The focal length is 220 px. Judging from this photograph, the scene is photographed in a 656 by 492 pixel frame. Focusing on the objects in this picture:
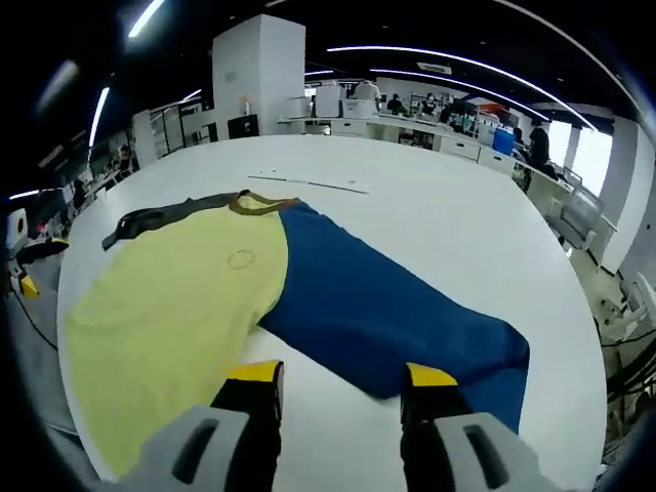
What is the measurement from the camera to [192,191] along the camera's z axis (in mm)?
429

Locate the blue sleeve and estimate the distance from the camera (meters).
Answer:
(390, 312), 0.175 meters

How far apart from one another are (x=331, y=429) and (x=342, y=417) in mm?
12

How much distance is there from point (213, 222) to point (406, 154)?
625mm

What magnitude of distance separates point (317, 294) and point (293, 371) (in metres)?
0.072

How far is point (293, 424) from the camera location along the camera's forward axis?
112mm

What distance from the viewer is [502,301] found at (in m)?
0.183

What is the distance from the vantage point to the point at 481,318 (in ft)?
0.539

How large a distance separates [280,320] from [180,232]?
0.819 ft

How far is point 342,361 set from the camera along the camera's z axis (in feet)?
0.482

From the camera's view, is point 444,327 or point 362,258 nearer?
point 444,327

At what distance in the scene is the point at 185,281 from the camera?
7.93 inches

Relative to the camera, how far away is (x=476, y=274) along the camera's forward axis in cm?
21.6

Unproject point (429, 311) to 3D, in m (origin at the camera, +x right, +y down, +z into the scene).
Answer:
(0.082, 0.042, 0.176)

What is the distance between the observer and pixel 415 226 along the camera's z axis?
0.948 feet

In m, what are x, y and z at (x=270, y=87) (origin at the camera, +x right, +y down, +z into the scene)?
(-0.869, -2.282, 2.007)

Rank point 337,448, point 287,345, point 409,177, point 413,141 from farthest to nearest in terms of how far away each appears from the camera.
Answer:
point 413,141 → point 409,177 → point 287,345 → point 337,448

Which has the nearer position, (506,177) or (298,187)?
(298,187)
